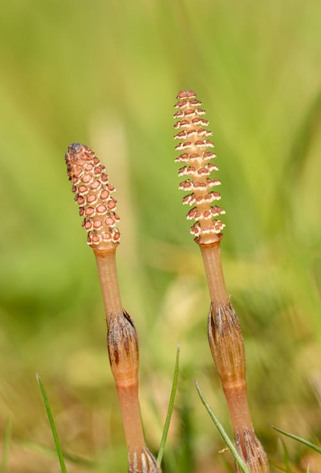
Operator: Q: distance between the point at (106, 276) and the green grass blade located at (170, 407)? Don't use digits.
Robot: Four centimetres.
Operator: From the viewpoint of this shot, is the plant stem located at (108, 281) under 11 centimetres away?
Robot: Nope.
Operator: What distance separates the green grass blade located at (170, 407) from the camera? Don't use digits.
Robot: Twenty-five centimetres.
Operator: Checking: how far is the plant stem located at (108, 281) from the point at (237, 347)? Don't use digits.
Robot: Four centimetres.
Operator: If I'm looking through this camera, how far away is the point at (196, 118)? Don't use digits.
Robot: Twenty-four centimetres.
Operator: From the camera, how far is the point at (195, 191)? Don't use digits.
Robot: Twenty-four centimetres.
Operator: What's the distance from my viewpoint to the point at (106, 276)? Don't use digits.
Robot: Twenty-five centimetres.
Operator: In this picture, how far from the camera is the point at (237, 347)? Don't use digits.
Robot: Twenty-five centimetres.
